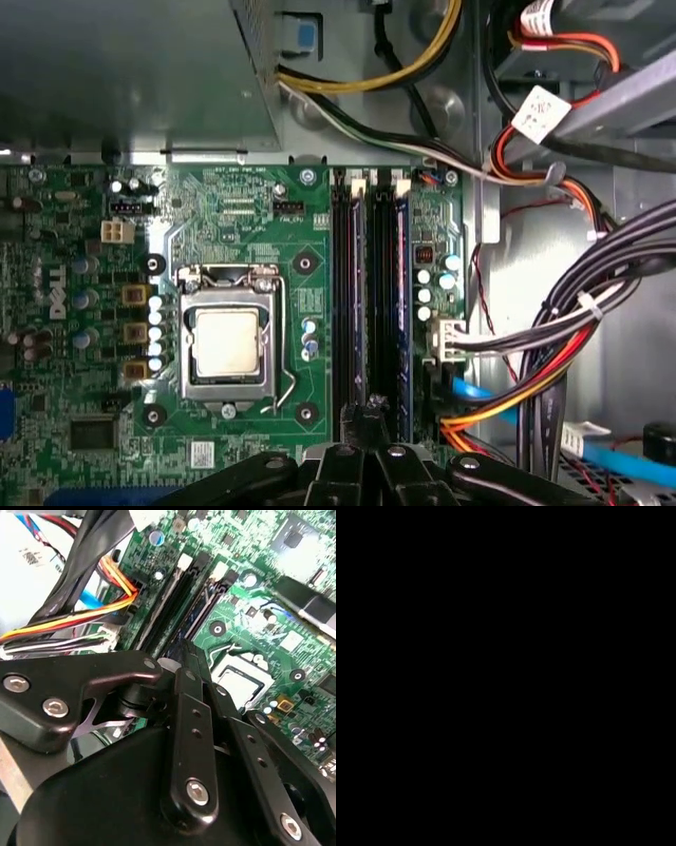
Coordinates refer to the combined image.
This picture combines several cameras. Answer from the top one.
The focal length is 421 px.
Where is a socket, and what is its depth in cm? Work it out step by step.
Location: (228, 391)
Opposite edges: (230, 264), (234, 404)
Apparent span = sqrt((234 - 230)^2 + (404 - 264)^2) = 140 px
Physical span: about 6.8 cm
Depth = focal length * physical span / apparent span = 421 * 6.8 / 140 = 20.4 cm
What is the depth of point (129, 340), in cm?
19.7
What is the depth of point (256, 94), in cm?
14.3
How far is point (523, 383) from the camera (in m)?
0.164
